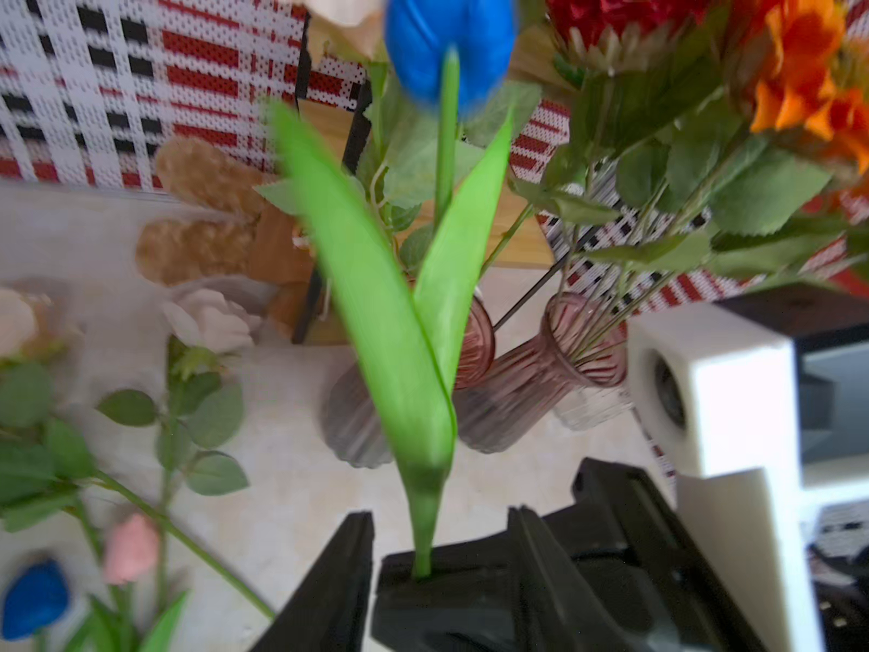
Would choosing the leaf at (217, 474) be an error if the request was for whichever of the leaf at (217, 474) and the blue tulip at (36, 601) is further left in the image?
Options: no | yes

yes

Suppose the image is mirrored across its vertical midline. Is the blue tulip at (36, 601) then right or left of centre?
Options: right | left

right

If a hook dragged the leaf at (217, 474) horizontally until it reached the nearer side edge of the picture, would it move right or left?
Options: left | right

left

